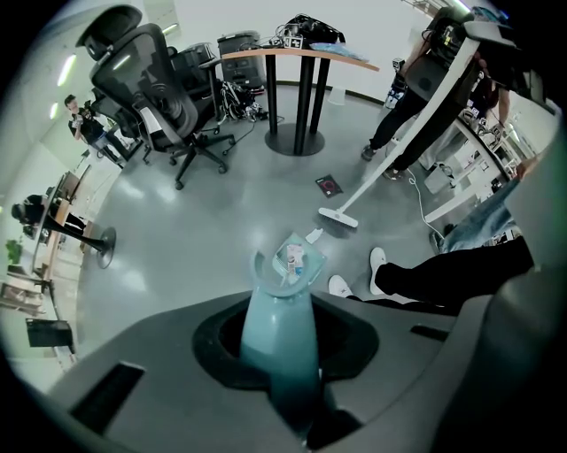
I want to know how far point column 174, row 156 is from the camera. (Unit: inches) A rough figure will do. 39 inches or so.
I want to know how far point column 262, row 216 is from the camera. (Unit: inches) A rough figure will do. 35 inches or so.
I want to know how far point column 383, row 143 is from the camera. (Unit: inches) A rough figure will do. 35 inches or so.
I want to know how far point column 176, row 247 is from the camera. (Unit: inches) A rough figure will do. 31 inches or so.
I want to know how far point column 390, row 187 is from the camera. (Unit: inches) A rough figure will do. 39 inches or so.
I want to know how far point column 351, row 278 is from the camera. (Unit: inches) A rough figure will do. 29 inches or so.
